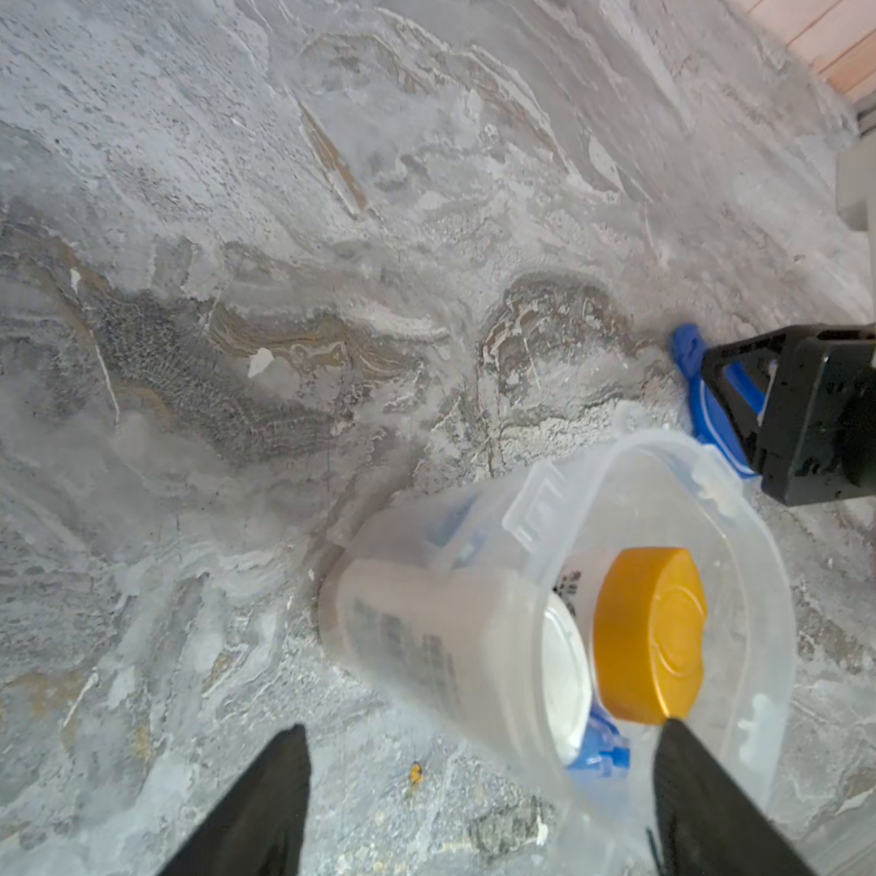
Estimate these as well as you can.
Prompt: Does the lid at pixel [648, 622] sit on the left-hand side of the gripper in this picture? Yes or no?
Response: no

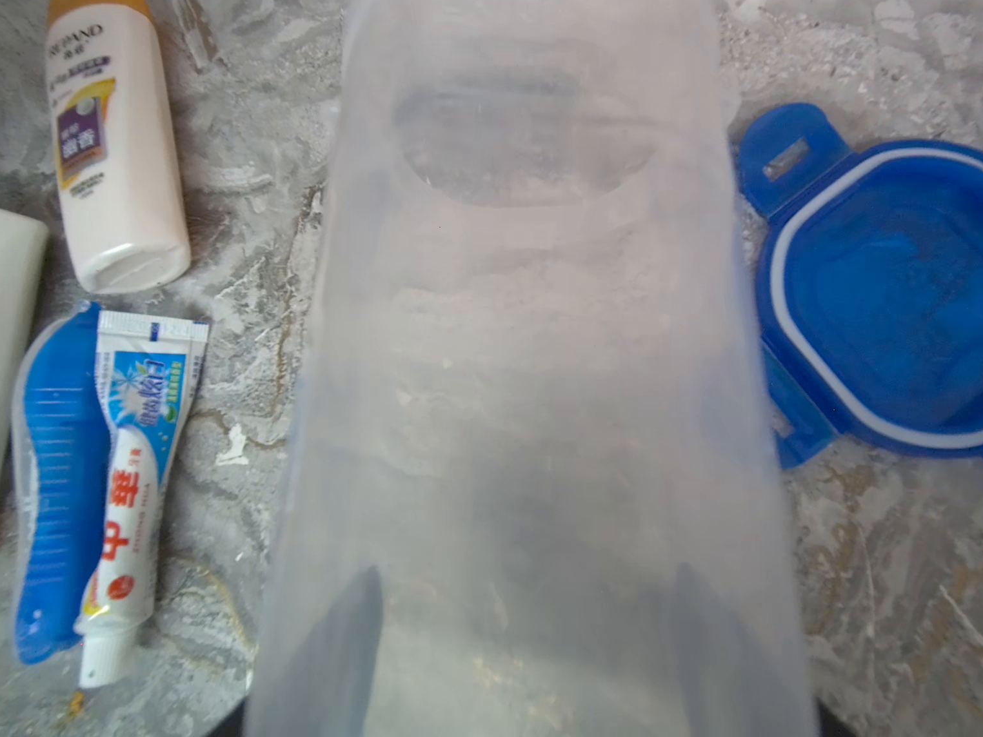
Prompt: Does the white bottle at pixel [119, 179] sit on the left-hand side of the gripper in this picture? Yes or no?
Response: yes

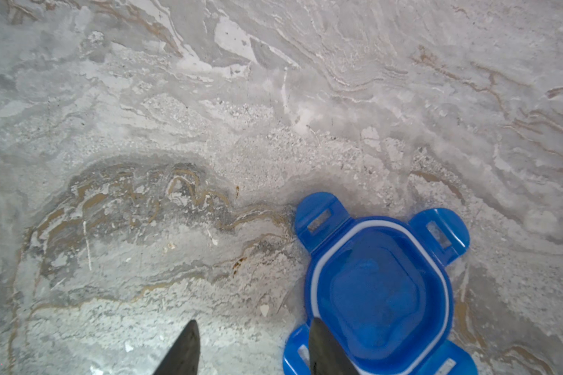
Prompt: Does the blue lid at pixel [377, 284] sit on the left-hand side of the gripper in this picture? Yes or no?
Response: no

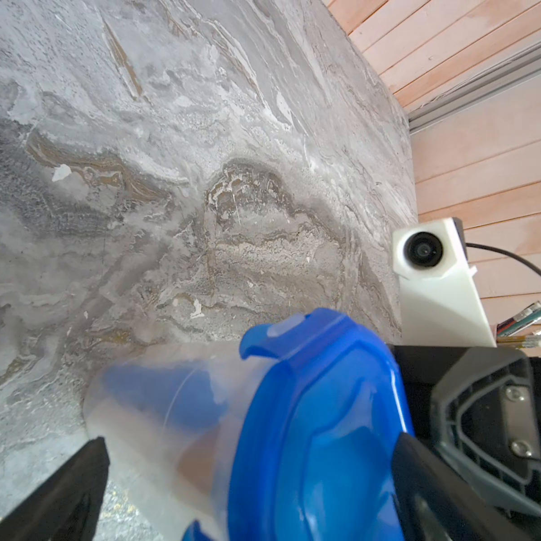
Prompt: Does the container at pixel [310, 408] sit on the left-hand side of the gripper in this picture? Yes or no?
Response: no

